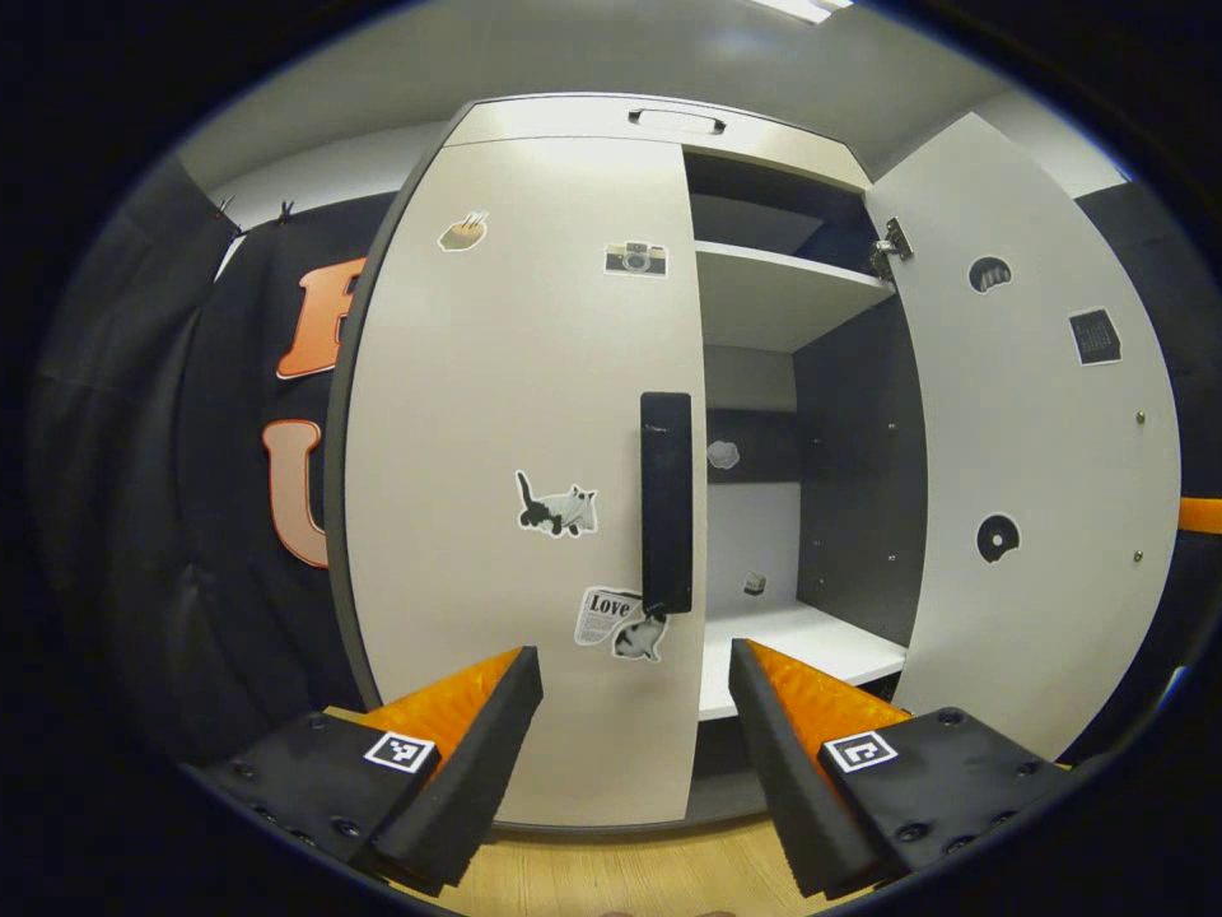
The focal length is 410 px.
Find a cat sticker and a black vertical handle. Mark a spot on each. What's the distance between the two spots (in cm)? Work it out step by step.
Cat sticker: pixel (558, 513), depth ≈ 25.5 cm
Black vertical handle: pixel (665, 405), depth ≈ 23.0 cm
Offset across the image ≈ 9.9 cm
Depth offset = 25.5 - 23.0 = 2.5 cm
Distance = √(offset across the image² + depth offset²) = √(9.9² + 2.5²) = 10.2 cm
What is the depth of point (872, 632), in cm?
39.3
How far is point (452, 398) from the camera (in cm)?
25.2
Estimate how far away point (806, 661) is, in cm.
35.7
